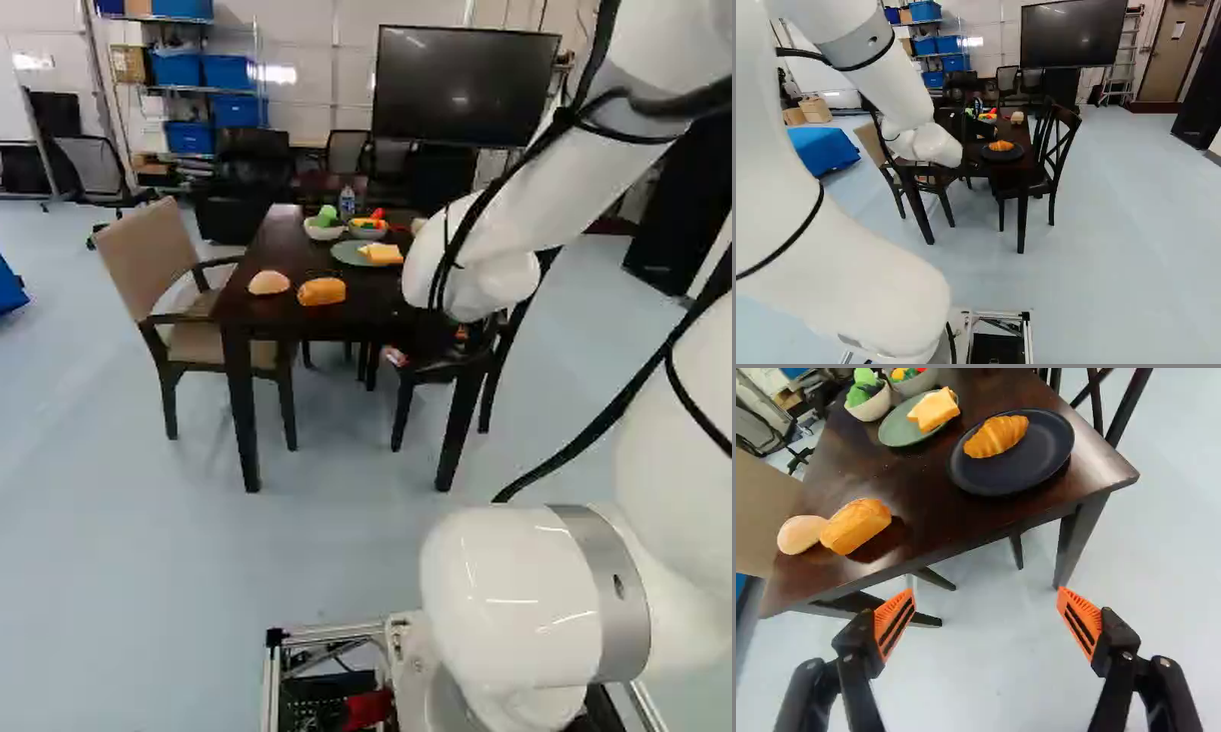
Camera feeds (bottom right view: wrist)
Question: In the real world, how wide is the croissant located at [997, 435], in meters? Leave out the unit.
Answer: 0.069

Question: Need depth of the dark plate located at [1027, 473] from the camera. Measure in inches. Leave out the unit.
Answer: 13.1

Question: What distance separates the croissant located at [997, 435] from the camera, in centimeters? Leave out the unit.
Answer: 35.7

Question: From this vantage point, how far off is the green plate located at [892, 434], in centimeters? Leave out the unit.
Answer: 53.3

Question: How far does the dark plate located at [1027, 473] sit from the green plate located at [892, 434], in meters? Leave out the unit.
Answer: 0.457

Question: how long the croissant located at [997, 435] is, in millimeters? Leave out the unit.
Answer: 119

